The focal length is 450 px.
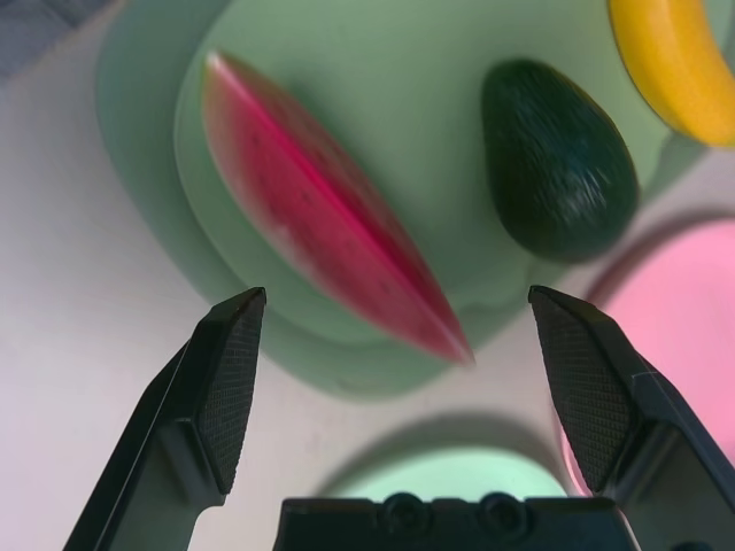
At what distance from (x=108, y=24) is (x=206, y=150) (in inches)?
2.17

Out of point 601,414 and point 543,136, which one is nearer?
point 601,414

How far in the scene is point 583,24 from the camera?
0.704ft

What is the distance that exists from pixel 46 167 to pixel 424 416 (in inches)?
7.85

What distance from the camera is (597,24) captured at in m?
0.218

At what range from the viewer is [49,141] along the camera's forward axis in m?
0.168

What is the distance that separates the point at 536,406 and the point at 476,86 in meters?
0.173

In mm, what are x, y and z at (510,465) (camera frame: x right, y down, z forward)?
(81, 104, 245)

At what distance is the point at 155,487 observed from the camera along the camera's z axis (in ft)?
0.237

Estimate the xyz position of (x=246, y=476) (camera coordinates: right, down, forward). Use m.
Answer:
(-0.056, 0.098, 0.217)

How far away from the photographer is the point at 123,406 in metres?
0.201

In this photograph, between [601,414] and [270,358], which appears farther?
[270,358]

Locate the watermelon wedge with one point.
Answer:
(329, 214)

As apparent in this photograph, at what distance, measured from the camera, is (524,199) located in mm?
193

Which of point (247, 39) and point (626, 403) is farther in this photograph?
point (247, 39)

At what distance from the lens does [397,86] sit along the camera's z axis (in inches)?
7.57

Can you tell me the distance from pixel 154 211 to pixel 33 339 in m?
0.073

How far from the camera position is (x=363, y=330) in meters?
0.213
